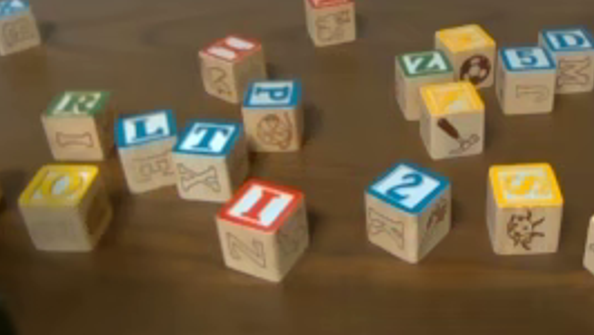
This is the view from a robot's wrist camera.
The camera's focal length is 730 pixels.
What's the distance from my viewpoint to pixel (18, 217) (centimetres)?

around 39.1 cm

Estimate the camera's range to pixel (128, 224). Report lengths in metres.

around 0.375 m

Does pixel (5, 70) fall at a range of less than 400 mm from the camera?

no

